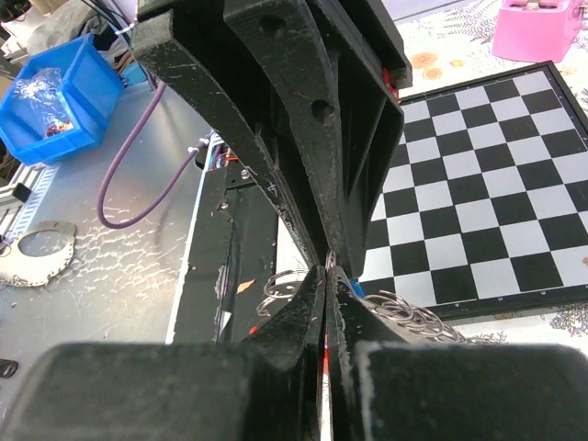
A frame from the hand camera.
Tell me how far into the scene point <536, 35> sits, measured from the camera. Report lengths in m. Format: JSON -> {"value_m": 0.480}
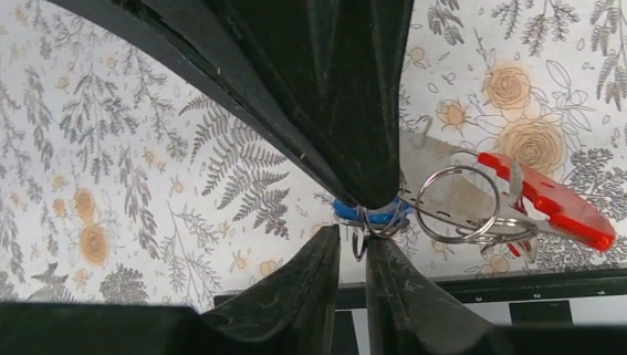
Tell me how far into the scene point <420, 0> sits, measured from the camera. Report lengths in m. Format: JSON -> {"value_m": 0.316}
